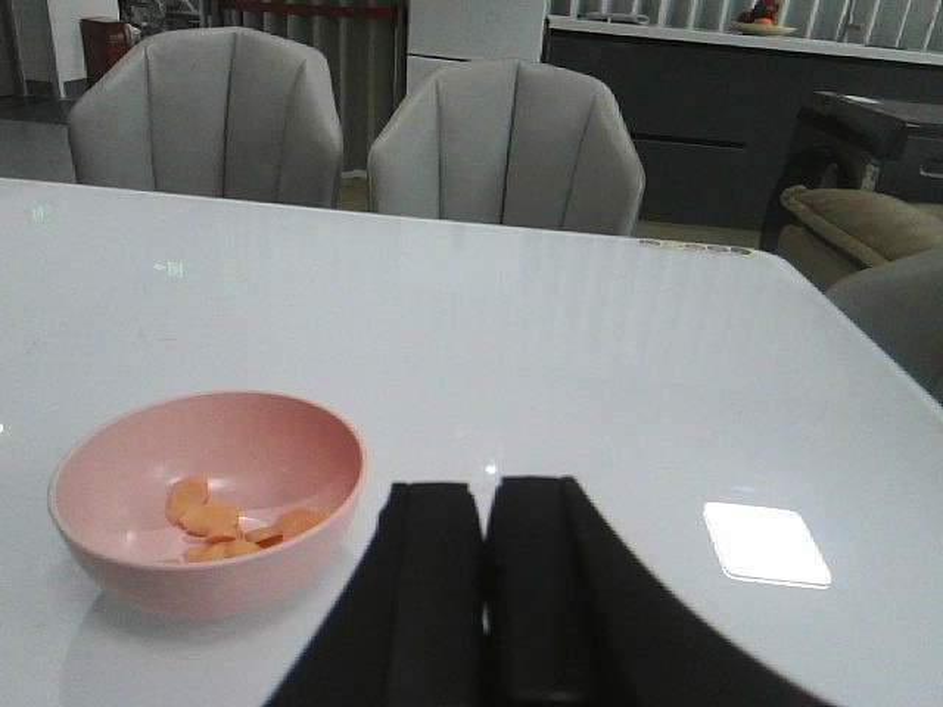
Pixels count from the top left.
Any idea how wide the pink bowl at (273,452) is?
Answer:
Around 5.2 inches, I'd say.
